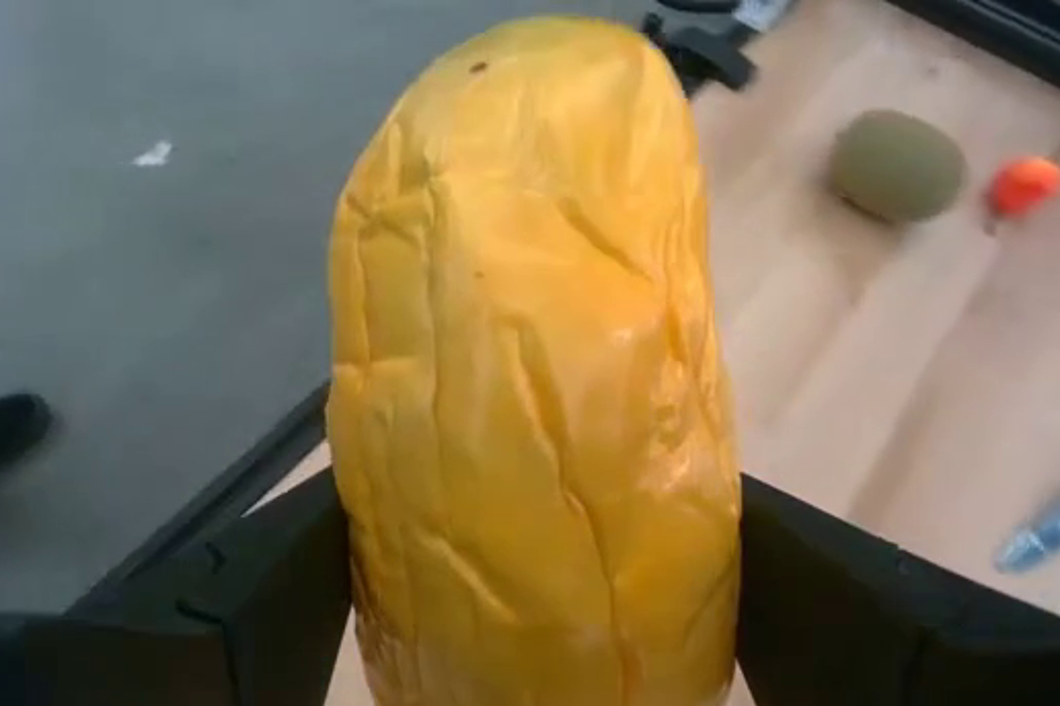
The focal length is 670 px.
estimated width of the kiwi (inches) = 3
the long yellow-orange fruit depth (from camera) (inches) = 3
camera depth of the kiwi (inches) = 14
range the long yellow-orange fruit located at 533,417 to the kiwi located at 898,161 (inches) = 15
